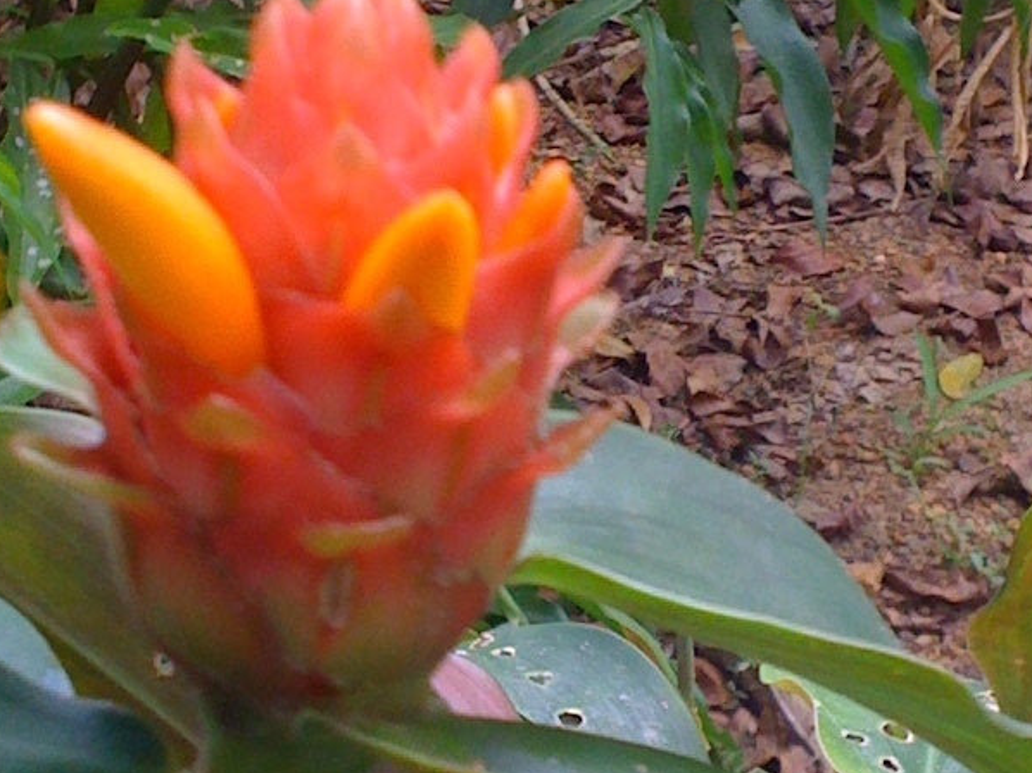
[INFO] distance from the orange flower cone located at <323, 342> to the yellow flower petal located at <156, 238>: 24 mm
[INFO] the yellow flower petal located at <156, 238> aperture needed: 14 mm
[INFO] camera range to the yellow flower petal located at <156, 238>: 321 mm
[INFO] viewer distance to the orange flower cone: 329 mm
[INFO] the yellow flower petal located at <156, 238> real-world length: 40 mm
